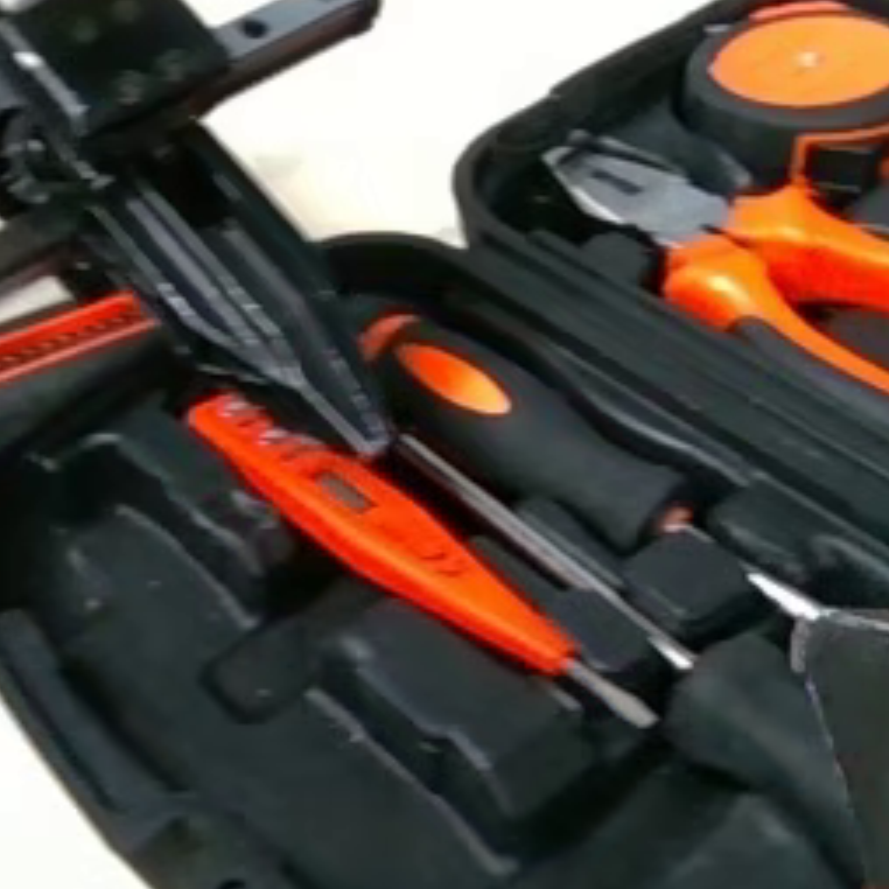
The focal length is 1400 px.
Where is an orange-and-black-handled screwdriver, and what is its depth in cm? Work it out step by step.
Pixel: (376, 526)
Edges: (398, 598), (449, 530)
Span in pixels = sqrt((449 - 398)^2 + (598 - 530)^2) = 85 px
Actual span ≈ 1.7 cm
Depth = focal length * actual span / span in pixels = 1400 * 1.7 / 85 = 28.0 cm
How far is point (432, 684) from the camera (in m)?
0.238
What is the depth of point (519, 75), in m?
0.385
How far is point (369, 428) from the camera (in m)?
0.264
